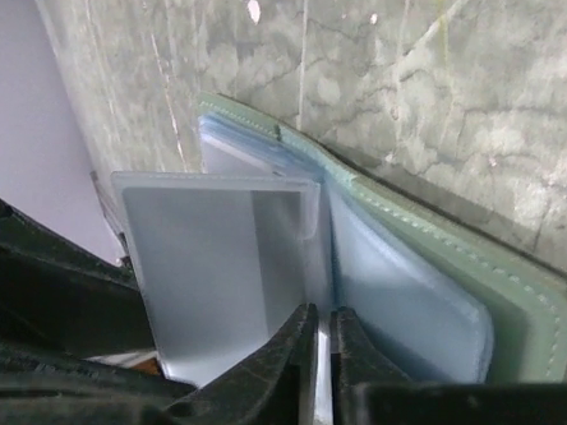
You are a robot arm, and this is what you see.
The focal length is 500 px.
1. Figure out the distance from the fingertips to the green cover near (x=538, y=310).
Roughly 0.077 m
